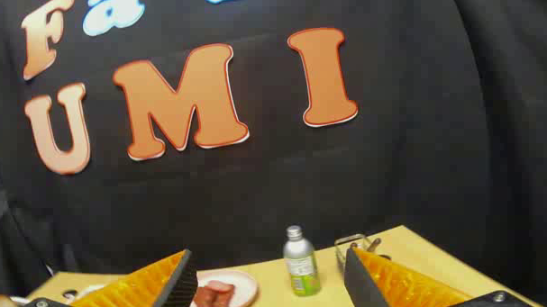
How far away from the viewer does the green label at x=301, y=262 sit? About 541 mm.
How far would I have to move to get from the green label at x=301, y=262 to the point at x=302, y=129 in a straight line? About 407 mm.
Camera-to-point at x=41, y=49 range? About 754 mm.
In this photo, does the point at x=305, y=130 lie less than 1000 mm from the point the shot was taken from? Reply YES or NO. YES.
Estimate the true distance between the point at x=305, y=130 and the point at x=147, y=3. About 670 mm.
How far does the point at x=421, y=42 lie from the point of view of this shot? About 770 mm.
